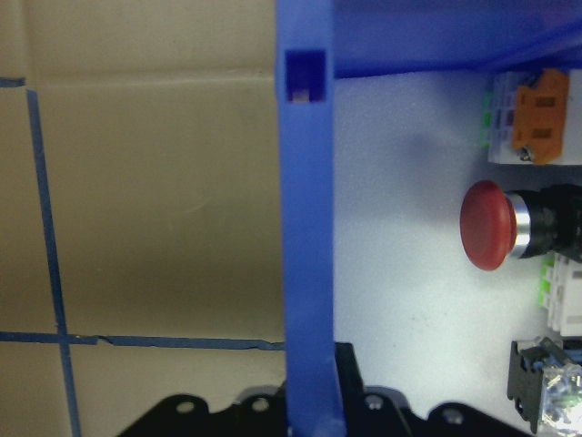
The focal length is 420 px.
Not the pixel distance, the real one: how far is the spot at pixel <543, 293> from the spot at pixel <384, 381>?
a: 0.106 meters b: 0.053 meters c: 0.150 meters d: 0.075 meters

c

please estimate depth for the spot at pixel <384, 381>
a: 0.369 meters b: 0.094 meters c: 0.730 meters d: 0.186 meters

a

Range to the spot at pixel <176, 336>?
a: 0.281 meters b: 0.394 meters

b

